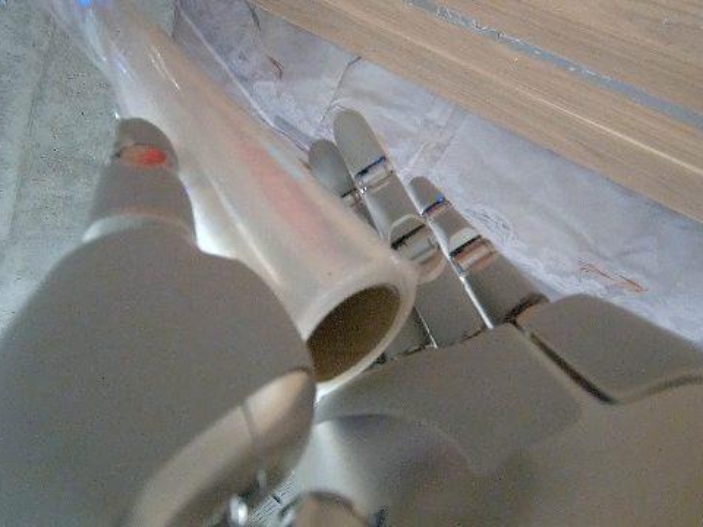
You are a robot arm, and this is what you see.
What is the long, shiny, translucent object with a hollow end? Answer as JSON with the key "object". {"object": "roll of clear plastic film"}
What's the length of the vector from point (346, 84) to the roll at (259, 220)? Around 67.2 cm
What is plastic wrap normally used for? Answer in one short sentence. It is normally used to wrap and protect items such as food or goods.
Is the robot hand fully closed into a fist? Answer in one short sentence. No, the hand is partly open, with its fingers extended around an object.
